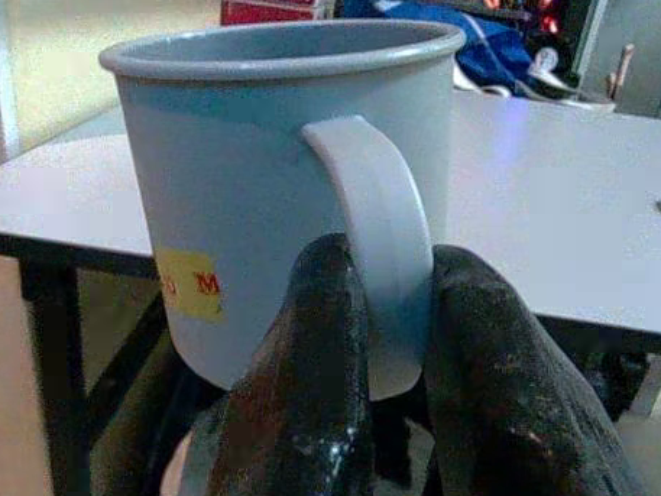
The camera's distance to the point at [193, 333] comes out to 143 millimetres.
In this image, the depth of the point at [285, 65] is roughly 99 millimetres.
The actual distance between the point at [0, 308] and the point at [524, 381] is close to 536 millimetres.
